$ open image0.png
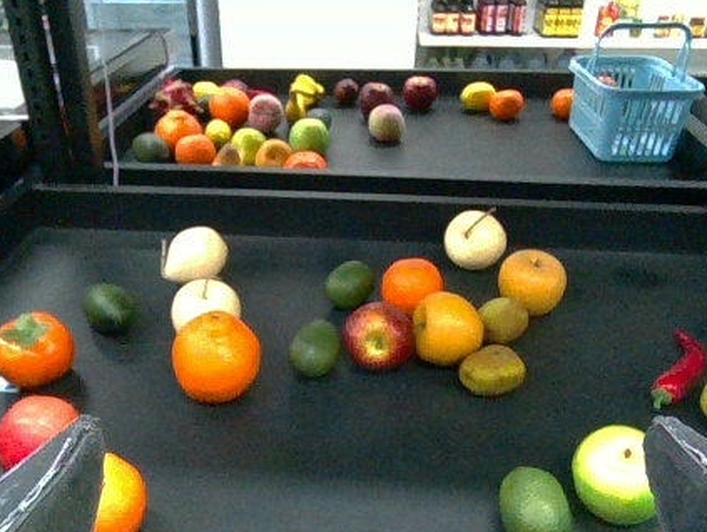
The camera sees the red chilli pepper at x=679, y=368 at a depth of 77.5 cm.
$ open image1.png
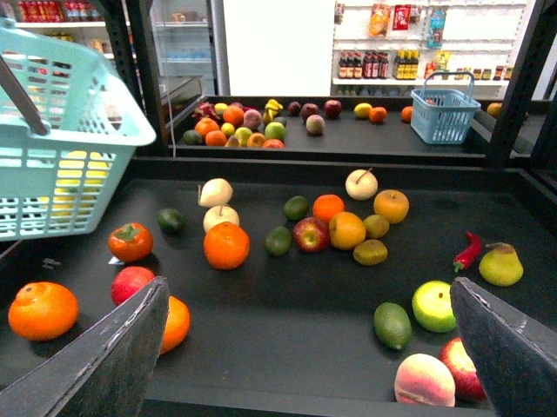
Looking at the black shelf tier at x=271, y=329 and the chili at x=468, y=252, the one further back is the chili.
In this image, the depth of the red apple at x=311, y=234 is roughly 76.6 cm.
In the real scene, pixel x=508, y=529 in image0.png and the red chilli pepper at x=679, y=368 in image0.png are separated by 32.9 cm, point to point.
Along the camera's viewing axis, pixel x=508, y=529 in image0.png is 57.6 cm out.
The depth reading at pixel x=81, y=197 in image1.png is 51.0 cm.
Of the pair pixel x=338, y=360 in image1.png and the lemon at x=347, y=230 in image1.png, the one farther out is the lemon at x=347, y=230 in image1.png.
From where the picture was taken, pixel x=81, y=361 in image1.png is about 6.8 cm away.
